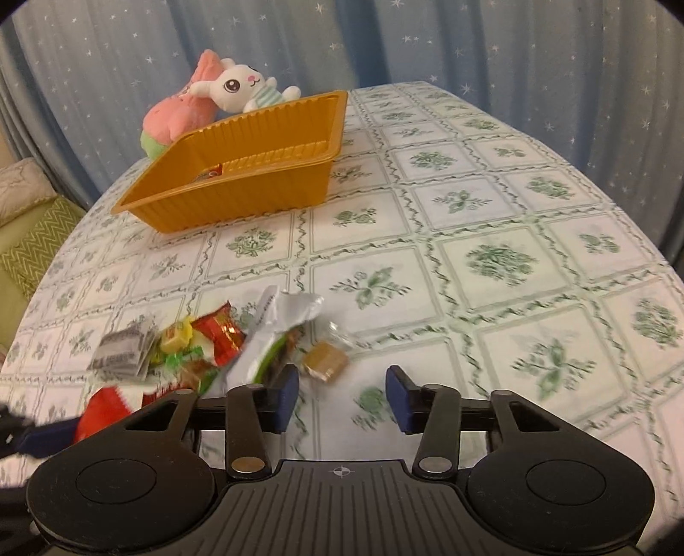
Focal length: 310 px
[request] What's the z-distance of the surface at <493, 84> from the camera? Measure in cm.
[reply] Roughly 61.6 cm.
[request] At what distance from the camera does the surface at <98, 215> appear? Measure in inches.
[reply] The camera is 18.7 in from the surface at <98, 215>.
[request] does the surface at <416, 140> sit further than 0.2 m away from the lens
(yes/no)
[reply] yes
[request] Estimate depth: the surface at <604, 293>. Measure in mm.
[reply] Roughly 169 mm.
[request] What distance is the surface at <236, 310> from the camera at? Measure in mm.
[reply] Roughly 233 mm.
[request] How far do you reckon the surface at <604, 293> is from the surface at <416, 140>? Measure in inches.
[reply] They're about 11.5 in apart.
